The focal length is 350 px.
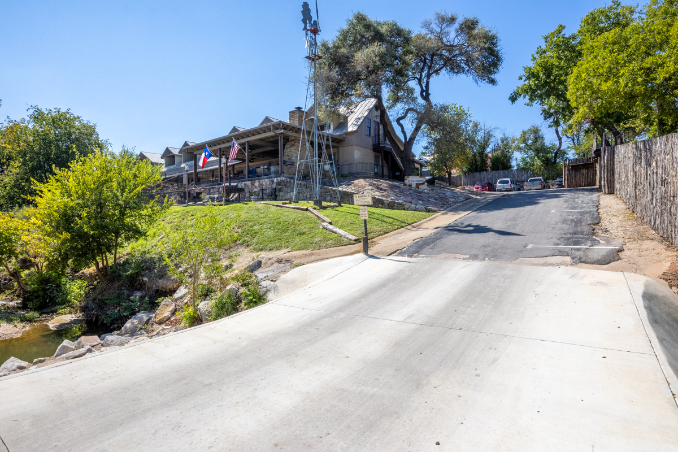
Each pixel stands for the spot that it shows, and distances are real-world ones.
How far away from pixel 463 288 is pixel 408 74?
86.0 feet

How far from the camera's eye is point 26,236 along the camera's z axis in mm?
11836

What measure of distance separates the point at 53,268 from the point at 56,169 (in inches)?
154

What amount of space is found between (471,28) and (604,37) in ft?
49.6

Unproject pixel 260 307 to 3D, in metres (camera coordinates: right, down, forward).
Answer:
(-1.55, 1.61, 6.86)

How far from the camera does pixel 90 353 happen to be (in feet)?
16.1

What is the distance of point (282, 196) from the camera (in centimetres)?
2453

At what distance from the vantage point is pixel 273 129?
83.8ft

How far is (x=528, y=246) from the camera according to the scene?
9664 millimetres

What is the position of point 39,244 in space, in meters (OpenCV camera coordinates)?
(-10.50, 0.66, 12.13)

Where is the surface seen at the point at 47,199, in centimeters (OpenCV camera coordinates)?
(-974, -90, 1153)

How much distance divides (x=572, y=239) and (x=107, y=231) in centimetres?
1511

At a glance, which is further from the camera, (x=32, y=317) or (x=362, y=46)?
(x=362, y=46)

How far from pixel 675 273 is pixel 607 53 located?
1193cm

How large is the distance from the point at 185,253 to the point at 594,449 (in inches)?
306

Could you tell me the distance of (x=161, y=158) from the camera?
45.3 meters

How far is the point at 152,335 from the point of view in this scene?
7266 mm

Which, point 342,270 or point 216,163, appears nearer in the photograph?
point 342,270

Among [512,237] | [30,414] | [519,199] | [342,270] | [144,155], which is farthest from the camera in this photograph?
[144,155]

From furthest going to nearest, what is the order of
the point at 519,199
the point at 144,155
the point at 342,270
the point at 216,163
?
the point at 144,155 → the point at 216,163 → the point at 519,199 → the point at 342,270

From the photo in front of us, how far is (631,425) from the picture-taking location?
283 cm

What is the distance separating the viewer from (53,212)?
38.1 ft
